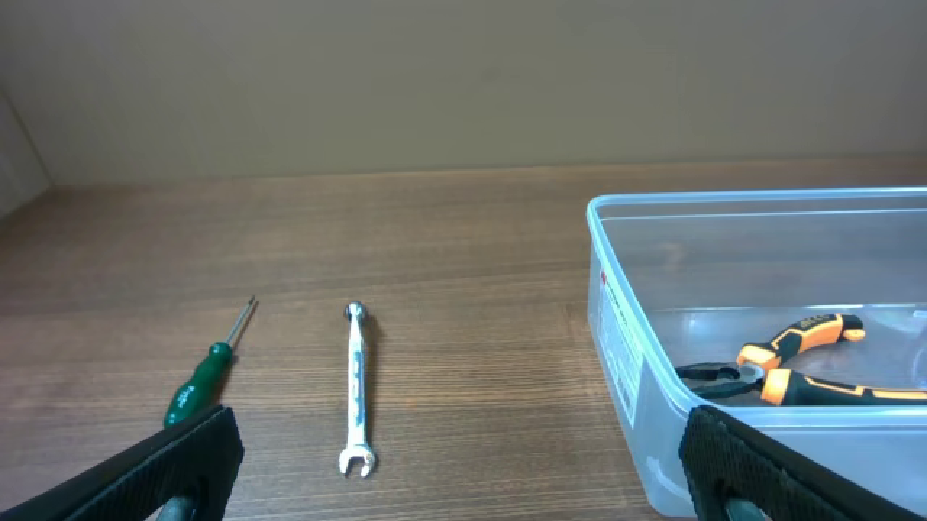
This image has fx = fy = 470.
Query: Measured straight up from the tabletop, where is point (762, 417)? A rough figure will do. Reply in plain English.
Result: Relative to the tabletop, the height of point (762, 417) is 94 mm.
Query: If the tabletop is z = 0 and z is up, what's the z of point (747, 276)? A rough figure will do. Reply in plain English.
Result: Point (747, 276) is 32 mm above the tabletop.
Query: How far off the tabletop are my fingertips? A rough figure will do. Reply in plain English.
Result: To bring its tips level with the tabletop, the hand must descend 165 mm.
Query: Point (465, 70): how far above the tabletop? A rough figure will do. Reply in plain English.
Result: Point (465, 70) is 121 mm above the tabletop.
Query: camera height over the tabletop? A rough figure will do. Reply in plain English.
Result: The lens's height over the tabletop is 246 mm.
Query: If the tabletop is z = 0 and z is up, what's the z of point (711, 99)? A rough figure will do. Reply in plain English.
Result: Relative to the tabletop, the height of point (711, 99) is 77 mm.
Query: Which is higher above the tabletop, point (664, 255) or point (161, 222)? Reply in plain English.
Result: The one that's higher is point (664, 255).
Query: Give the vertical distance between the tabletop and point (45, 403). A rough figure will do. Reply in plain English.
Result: Relative to the tabletop, the height of point (45, 403) is 0 mm.
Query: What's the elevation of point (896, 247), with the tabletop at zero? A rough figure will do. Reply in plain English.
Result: Point (896, 247) is 51 mm above the tabletop.
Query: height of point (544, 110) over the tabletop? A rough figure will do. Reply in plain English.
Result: Measured up from the tabletop, point (544, 110) is at 70 mm.
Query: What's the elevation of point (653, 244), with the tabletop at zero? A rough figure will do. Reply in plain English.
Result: Point (653, 244) is 65 mm above the tabletop.
